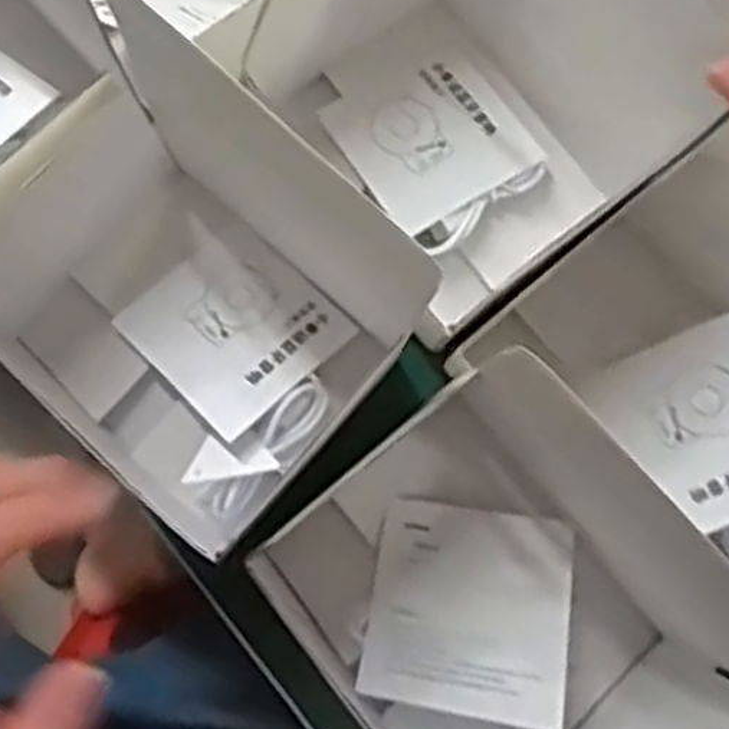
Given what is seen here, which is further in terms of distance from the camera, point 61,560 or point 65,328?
point 61,560

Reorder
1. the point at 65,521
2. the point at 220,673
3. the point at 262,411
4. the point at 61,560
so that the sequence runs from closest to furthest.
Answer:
the point at 65,521
the point at 262,411
the point at 220,673
the point at 61,560

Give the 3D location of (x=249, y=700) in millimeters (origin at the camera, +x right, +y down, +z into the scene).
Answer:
(-68, 194, 620)

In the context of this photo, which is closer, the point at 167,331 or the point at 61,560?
the point at 167,331

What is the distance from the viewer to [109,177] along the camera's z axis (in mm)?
452

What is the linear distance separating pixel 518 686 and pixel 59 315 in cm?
25.5

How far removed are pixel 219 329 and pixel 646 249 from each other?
19.9cm

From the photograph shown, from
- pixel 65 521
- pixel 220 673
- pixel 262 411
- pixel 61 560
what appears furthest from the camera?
pixel 61 560

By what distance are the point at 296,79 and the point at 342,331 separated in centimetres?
12.3

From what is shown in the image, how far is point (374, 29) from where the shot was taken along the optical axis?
0.469 m

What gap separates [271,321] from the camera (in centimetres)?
45.7

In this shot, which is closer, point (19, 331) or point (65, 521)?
point (65, 521)

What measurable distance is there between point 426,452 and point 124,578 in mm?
611

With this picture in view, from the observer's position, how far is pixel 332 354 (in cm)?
45.3

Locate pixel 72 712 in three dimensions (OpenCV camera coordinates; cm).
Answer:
(-9.3, 10.8, 33.3)

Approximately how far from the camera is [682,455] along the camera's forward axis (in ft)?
1.440

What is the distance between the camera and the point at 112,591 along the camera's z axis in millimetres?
995

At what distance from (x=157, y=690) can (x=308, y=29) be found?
39.8 centimetres

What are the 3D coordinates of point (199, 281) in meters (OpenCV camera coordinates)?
(-0.076, -0.039, 0.458)

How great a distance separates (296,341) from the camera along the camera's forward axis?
0.454 metres

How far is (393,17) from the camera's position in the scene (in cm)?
47.0

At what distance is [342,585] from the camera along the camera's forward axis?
44.9 centimetres

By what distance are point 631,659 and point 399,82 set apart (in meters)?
0.282
